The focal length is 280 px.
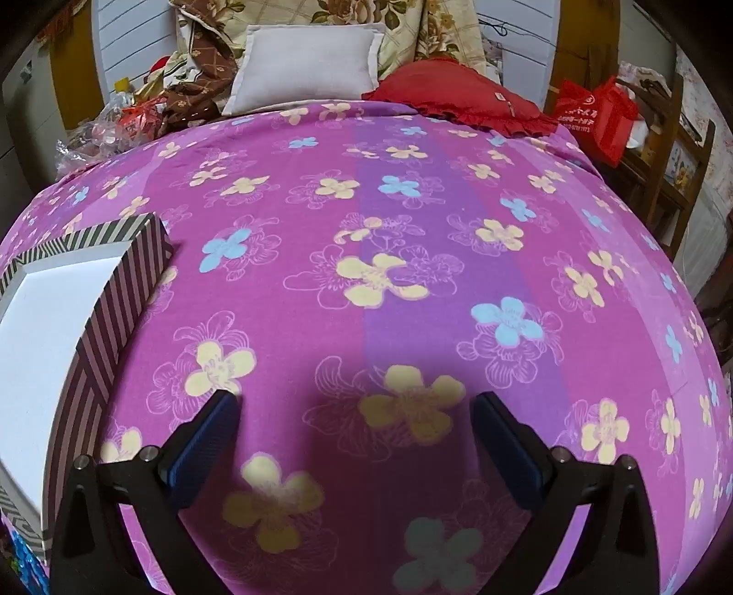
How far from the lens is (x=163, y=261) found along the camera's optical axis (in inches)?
6.38

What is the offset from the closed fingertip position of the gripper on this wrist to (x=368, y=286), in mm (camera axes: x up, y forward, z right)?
(51, 24, 7)

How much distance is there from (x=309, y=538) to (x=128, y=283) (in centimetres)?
16.3

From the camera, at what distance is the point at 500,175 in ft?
0.821

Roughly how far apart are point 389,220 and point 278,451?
161 millimetres

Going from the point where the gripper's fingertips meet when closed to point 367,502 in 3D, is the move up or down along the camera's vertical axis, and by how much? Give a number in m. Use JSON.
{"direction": "down", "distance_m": 0.036}

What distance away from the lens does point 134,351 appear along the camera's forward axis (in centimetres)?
12.6

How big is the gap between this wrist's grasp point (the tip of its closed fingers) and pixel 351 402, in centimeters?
1.4

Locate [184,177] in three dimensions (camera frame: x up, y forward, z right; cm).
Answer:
(15.8, 25.5, -19.7)

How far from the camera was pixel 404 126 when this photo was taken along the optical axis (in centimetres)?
33.8

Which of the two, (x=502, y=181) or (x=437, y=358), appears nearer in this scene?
(x=437, y=358)

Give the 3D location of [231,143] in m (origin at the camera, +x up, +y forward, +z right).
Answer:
(0.217, 0.287, -0.156)

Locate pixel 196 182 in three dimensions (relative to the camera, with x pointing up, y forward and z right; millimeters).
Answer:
(140, 243, -169)

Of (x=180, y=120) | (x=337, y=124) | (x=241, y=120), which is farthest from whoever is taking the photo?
(x=180, y=120)

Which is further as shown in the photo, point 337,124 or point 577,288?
point 337,124

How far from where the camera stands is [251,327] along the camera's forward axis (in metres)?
0.137

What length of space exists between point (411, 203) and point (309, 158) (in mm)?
130

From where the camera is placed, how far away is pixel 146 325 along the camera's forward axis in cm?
13.7

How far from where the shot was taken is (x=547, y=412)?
0.107 metres

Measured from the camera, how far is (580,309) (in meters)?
0.144

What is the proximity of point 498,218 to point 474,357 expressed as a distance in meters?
0.137

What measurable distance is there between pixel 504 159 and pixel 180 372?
39.6cm

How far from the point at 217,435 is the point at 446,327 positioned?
0.379 ft

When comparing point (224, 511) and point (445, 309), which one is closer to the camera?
point (224, 511)

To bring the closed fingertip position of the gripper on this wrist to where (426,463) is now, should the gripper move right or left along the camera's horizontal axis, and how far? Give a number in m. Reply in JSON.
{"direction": "right", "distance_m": 0.028}

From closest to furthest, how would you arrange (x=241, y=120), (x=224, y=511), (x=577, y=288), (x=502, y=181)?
(x=224, y=511) < (x=577, y=288) < (x=502, y=181) < (x=241, y=120)

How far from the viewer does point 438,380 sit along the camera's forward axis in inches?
4.74
